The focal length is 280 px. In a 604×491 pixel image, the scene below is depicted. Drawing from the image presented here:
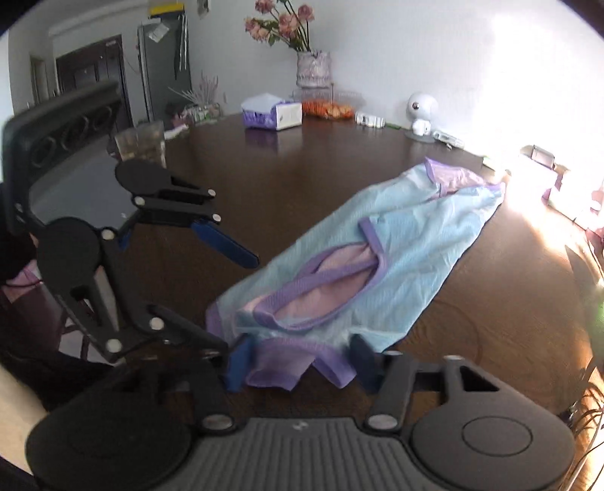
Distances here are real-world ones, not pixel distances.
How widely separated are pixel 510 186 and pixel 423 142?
0.846 feet

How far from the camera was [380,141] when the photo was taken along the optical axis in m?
0.574

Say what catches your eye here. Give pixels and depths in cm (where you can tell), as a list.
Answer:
- tissue box (272, 113): 60.9 cm
- dark wooden table (302, 170): 42.0 cm
- white round-headed gadget (421, 110): 55.6 cm
- long light-blue garment (415, 242): 24.6 cm
- glass (142, 145)
- flower vase (313, 68): 80.7 cm

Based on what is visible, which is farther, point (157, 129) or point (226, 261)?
point (157, 129)

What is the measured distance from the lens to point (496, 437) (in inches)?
1.65

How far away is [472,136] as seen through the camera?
0.561 m

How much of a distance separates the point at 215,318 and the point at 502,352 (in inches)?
8.47

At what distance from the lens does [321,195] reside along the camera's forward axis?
35.2 centimetres

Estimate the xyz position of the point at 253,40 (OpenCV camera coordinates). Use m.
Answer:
(-0.281, -1.395, 1.229)

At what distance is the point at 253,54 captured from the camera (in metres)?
1.302

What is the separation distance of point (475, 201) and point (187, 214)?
0.356m

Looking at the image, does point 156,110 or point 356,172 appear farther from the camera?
point 156,110

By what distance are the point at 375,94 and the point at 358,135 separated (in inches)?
12.26

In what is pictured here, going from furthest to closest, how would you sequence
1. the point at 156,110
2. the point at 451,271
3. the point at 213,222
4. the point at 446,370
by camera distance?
1. the point at 156,110
2. the point at 451,271
3. the point at 213,222
4. the point at 446,370

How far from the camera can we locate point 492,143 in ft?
1.705

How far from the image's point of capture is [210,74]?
193.5cm

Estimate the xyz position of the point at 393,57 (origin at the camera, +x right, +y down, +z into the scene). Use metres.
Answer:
(0.277, -0.652, 0.624)

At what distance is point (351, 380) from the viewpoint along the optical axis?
0.542 ft
